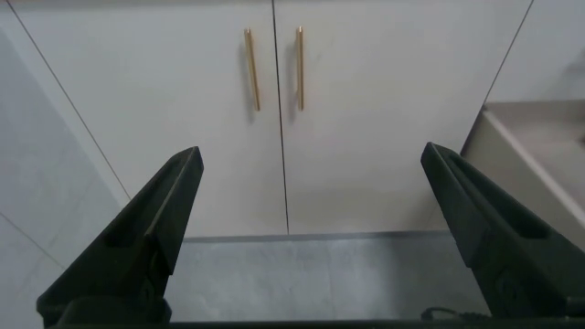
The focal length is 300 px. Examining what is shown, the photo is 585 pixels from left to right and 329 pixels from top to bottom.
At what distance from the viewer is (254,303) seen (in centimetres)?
83.8

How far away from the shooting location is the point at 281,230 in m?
0.861

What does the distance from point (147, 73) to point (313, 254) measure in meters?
0.685

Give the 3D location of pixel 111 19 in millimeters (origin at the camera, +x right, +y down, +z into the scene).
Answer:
(-276, -233, 457)

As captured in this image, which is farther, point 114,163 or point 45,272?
point 114,163

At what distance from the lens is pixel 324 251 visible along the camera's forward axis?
0.938 m

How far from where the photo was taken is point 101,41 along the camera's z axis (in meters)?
0.482

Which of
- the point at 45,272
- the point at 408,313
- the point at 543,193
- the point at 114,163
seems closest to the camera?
the point at 543,193

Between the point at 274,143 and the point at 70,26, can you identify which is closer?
the point at 70,26

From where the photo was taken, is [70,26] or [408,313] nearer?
[70,26]

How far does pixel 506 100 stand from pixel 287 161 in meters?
0.459

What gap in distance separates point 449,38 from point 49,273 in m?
0.835

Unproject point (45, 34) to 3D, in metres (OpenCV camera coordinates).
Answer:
(-0.393, -0.218, 0.473)

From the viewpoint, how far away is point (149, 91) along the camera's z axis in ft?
1.793

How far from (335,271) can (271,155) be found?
453 millimetres

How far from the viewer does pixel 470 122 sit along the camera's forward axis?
0.605 m

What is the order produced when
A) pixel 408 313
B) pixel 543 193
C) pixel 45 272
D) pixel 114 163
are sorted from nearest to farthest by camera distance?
pixel 543 193, pixel 45 272, pixel 114 163, pixel 408 313

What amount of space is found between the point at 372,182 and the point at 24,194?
0.697 metres

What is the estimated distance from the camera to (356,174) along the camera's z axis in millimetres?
705

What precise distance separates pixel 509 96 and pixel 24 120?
0.890 meters

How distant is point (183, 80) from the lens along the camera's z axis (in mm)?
531

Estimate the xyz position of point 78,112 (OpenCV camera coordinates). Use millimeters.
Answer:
(-412, -110, 575)

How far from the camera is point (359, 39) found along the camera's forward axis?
0.483 metres
